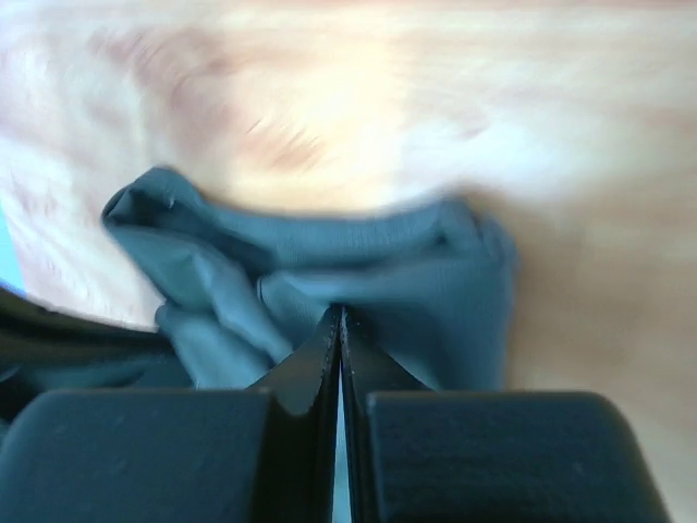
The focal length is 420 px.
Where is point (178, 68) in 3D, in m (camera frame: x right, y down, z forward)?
(-0.072, -0.084, 0.182)

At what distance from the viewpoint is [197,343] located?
201 mm

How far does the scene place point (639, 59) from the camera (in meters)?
0.080

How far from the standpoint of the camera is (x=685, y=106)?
78mm

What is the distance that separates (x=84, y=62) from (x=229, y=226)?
15.9 cm

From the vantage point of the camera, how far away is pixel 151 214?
0.201 metres

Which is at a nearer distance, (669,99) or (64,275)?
(669,99)

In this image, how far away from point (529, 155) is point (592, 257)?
2.8cm

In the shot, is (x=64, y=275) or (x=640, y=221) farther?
(x=64, y=275)

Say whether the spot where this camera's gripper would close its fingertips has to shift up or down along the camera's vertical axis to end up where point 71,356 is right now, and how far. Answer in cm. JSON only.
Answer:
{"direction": "down", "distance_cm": 2.2}

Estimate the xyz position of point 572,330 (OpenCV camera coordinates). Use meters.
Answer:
(0.056, 0.017, 0.103)

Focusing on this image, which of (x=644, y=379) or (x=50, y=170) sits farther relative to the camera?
(x=50, y=170)

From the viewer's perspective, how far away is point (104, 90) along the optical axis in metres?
0.238

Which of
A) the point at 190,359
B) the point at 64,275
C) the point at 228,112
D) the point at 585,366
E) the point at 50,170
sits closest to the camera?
the point at 585,366

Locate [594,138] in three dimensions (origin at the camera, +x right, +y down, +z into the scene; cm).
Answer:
(5.3, -2.6, 8.9)

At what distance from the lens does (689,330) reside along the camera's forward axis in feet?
0.285

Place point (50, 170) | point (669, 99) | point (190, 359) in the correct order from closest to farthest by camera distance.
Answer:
point (669, 99) < point (190, 359) < point (50, 170)

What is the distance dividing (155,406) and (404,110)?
10.4 centimetres

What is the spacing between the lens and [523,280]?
0.108 m

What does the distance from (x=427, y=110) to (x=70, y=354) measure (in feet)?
0.588

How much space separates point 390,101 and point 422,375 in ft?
0.270

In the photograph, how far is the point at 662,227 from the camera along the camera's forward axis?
8.5cm

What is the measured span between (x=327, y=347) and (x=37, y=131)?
364 millimetres

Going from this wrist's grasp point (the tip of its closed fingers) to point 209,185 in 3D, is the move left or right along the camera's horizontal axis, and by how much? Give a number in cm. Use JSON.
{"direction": "left", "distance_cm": 6.0}

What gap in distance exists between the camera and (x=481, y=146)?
0.105 m

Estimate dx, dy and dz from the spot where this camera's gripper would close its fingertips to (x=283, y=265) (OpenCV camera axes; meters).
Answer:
(-0.022, -0.018, 0.016)

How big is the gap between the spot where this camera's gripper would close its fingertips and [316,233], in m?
0.031
